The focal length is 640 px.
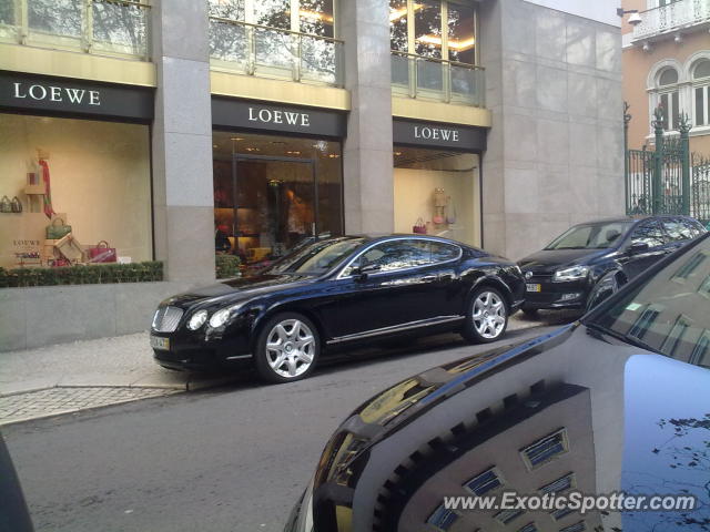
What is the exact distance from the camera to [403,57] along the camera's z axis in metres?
15.6

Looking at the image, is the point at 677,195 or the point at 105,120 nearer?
the point at 105,120

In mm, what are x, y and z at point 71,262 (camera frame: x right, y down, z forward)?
(-5064, -69, 11492)

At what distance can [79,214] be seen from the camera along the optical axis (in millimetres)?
11883

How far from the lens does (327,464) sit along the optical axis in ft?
6.90

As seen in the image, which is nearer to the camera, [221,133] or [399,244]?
[399,244]

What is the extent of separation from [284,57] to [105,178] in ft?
14.9

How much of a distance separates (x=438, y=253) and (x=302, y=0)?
8.00 m

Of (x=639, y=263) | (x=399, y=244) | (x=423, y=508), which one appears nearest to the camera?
(x=423, y=508)

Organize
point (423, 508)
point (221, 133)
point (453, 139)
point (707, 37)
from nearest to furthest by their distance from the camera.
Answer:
1. point (423, 508)
2. point (221, 133)
3. point (453, 139)
4. point (707, 37)

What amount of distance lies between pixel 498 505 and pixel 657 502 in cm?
35

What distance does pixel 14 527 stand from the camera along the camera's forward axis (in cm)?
170

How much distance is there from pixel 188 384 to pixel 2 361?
361 centimetres

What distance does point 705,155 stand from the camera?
2756 cm

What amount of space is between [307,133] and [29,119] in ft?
17.8

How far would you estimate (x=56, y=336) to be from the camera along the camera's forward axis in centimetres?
1031

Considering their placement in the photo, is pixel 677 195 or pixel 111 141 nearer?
pixel 111 141

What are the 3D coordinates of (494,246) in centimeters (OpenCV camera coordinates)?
(374, -52, 1730)

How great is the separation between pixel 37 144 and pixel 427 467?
38.2 feet

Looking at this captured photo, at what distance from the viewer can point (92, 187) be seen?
474 inches

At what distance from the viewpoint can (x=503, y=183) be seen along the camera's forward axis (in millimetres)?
16859

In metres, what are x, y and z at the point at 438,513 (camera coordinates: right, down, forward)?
(0.20, 0.61, 1.57)

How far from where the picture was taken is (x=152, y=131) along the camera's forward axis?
1218cm
